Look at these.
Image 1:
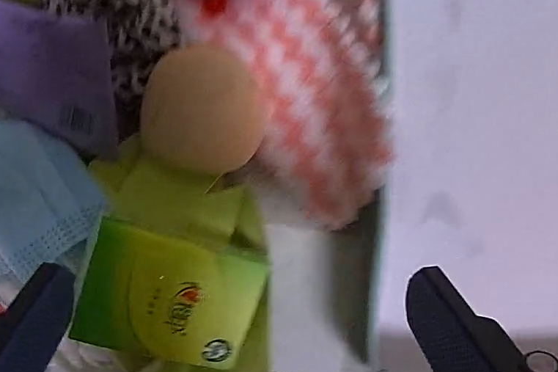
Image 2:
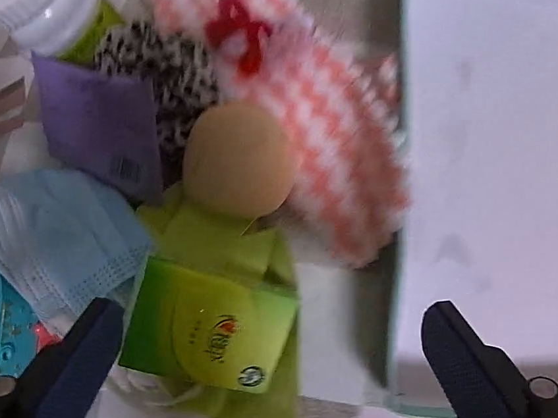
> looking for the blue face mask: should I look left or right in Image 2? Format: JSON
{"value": "left"}
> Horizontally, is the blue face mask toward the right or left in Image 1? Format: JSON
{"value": "left"}
